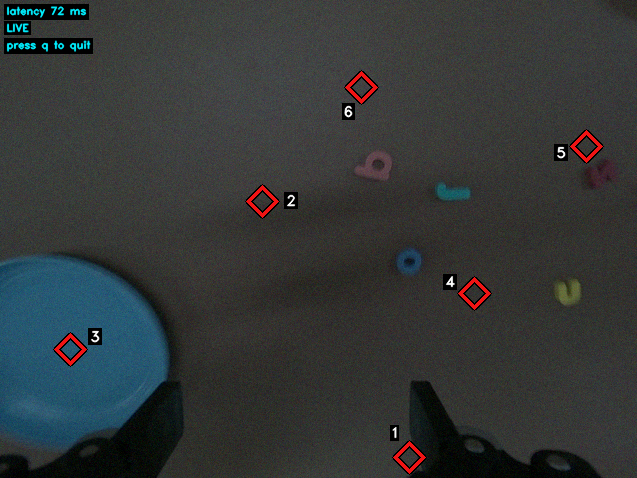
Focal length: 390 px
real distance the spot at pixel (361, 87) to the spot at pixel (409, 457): 40.1 cm.
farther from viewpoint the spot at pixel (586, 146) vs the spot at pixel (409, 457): The spot at pixel (409, 457).
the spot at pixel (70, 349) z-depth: 37.0 cm.
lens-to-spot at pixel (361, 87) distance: 33.4 cm.
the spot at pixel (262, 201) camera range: 35.3 cm.
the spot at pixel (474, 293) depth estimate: 39.3 cm.
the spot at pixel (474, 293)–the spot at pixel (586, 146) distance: 17.5 cm.
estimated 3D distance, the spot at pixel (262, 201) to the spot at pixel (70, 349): 23.6 cm.
